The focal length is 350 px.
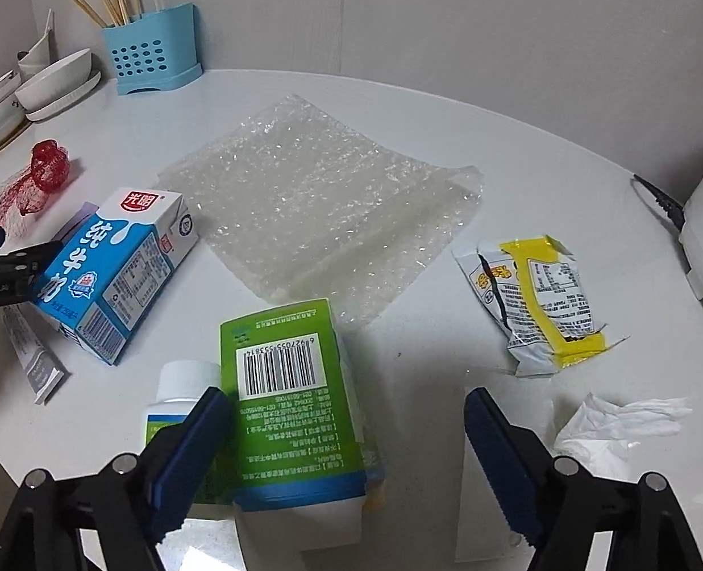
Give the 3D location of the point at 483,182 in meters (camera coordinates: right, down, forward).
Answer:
(0.118, -0.093, 0.290)

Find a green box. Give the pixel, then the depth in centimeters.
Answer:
[290,404], 11.9 centimeters

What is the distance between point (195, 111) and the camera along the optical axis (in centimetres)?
36.6

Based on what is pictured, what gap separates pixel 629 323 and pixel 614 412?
130 mm

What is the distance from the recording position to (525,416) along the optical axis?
16.3cm

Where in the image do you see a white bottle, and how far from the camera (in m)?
(177, 393), 0.126 m

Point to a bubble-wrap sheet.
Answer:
(318, 199)

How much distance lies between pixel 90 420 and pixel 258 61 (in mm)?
505

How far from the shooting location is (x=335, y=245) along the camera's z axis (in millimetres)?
229

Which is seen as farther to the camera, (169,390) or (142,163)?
(142,163)

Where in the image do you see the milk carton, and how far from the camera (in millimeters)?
(120, 273), 162 millimeters

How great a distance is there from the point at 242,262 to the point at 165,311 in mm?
60

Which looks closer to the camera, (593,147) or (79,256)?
(79,256)

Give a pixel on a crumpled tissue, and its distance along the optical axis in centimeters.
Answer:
[614,426], 12.4 centimeters

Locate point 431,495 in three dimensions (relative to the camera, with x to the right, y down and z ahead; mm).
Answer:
(38, 99, 142)

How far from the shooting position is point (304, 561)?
12.0cm

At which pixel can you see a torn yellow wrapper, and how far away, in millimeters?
(535, 296), 197 millimeters

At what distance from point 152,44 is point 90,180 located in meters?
0.258

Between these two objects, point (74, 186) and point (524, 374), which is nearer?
point (524, 374)

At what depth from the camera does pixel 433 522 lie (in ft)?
0.437

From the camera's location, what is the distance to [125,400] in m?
0.159

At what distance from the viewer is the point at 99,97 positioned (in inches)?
17.75

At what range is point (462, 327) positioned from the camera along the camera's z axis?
0.199m
